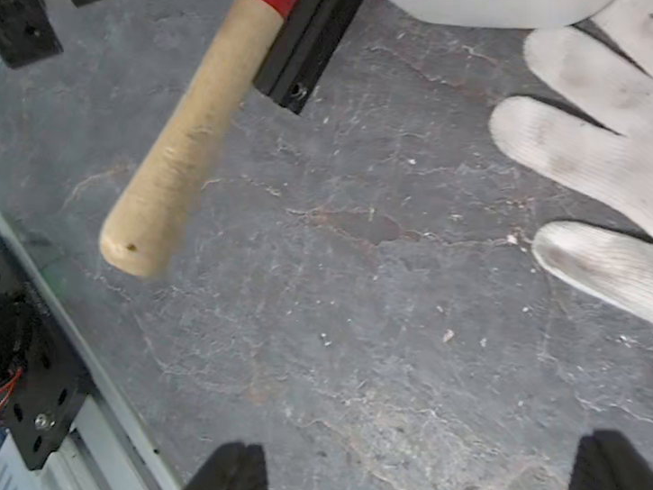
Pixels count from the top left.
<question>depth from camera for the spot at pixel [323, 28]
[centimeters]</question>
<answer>36.6 cm</answer>
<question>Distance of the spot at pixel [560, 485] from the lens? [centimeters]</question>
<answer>26.4 cm</answer>
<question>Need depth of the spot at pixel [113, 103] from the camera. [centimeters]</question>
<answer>51.9 cm</answer>
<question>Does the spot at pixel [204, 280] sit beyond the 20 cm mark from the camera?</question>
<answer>yes</answer>
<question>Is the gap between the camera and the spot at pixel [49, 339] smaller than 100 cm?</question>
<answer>yes</answer>
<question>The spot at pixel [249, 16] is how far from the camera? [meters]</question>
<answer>0.197 m</answer>
